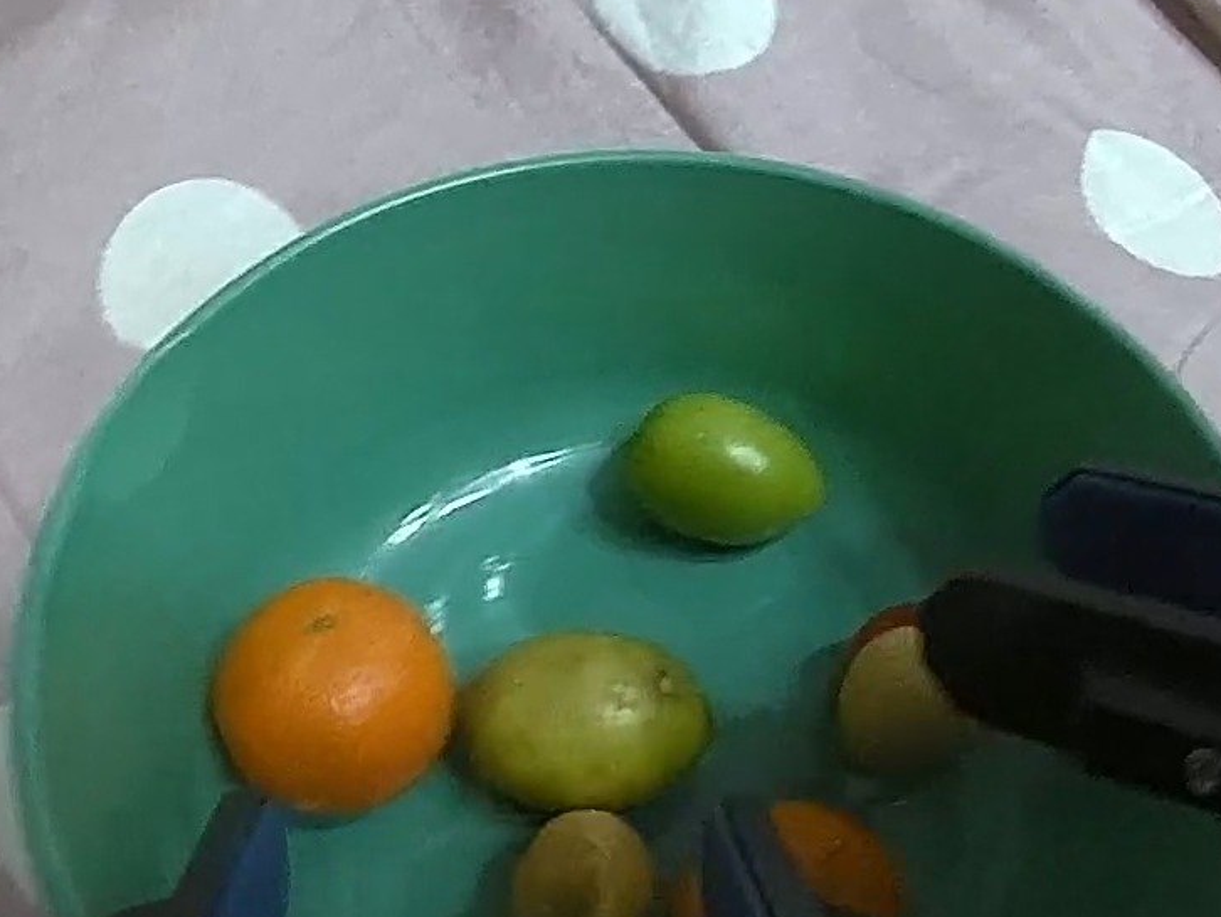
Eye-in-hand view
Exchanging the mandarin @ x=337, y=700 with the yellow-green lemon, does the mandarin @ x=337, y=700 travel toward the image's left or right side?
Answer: Right.
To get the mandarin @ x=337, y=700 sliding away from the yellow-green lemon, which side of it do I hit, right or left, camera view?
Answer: Right.
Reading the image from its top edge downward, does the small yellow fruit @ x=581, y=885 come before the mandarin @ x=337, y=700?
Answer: No.
